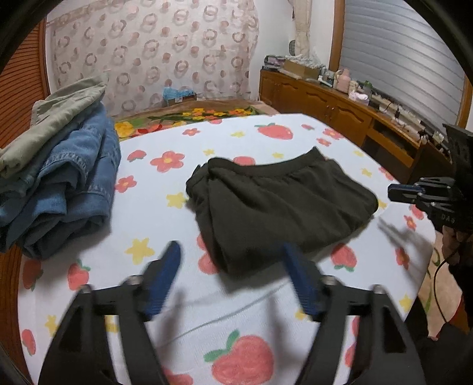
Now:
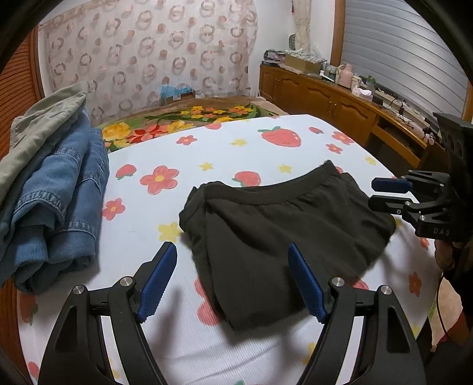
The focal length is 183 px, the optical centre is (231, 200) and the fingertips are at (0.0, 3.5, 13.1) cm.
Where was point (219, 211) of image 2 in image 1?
[220, 176]
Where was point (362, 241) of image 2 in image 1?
[346, 210]
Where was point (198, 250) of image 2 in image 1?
[201, 209]
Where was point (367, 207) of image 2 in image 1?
[351, 186]
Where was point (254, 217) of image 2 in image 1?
[249, 185]
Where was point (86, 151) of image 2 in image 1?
[103, 134]
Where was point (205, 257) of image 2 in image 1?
[207, 212]
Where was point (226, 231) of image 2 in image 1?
[226, 191]
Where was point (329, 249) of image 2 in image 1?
[313, 211]
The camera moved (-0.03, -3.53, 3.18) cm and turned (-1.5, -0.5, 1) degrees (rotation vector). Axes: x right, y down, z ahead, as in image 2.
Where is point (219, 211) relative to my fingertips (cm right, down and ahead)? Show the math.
In image 1: (220, 176)
Lens distortion: small
With the camera's turn undone = (220, 176) rotated by (1.5, 0.5, -1) degrees = (221, 171)
Parallax in y = 171 − 211 = -40 px
Pixels from centre = 171 − 200 = -29 px
Depth = (focal length × move down − pixels from centre × move ahead) ÷ parallax = (183 × (-3.53) − (-29) × 3.18) ÷ (-40) = (-645.99 − (-92.22)) ÷ (-40) = -553.77 ÷ (-40) = 13.8 cm
Right of the camera = (x − centre x) × depth ÷ focal length = (219 − 231) × 13.8 ÷ 183 = -0.9 cm
Down from the camera = (y − centre y) × depth ÷ focal length = (211 − 200) × 13.8 ÷ 183 = 0.8 cm
From the fingertips = (right, down, depth) − fingertips = (-0.9, 0.8, 13.8) − (0.0, 3.5, 13.1) = (-0.9, -2.7, 0.7) cm
Would closing now pinch that exact spot? no
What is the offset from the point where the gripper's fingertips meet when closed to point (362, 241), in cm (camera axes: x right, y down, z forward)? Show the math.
In image 1: (346, 210)
Lens distortion: too large to triangulate
Depth by eye ≈ 13.9 cm
Right of the camera ≈ 12.6 cm
Down from the camera ≈ 3.9 cm
From the fingertips = (right, down, depth) − fingertips = (12.6, 3.9, 13.9) − (0.0, 3.5, 13.1) = (12.6, 0.4, 0.8) cm
Would closing now pinch that exact spot? no
